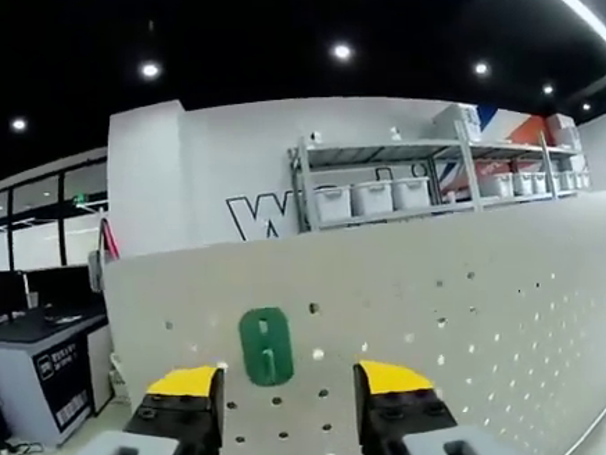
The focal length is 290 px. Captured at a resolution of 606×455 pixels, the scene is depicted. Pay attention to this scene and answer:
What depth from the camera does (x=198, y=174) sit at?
99.00 inches

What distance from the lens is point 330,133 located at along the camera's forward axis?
2.735 m

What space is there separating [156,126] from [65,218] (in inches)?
70.45

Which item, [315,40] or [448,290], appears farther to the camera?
[315,40]

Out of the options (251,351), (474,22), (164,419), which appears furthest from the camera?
(474,22)

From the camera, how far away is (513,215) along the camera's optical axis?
17.2 centimetres

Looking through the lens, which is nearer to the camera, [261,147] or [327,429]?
[327,429]

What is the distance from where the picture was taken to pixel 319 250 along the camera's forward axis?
0.150 m

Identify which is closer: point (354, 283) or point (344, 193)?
point (354, 283)

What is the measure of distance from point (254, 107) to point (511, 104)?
144.12 inches

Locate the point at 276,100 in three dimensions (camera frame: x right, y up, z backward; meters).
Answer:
(-0.247, 1.254, -2.699)

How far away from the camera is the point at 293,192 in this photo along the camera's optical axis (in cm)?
262.2

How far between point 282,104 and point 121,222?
1853mm

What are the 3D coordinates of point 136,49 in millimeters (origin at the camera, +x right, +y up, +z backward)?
(-1428, 1580, -1912)

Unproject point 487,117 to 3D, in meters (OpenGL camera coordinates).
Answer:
(2.492, 1.464, -3.159)

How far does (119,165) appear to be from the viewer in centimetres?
214.4

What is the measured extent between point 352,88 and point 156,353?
313.5 centimetres

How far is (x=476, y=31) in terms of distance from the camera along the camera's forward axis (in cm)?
210.8

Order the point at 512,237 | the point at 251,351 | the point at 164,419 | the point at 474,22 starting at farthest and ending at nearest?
the point at 474,22
the point at 512,237
the point at 251,351
the point at 164,419

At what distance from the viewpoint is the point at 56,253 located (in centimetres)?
258.9

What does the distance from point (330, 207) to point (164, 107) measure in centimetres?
172.0

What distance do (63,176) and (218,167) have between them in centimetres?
220.2

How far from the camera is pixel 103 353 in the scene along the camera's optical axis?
5.497 feet
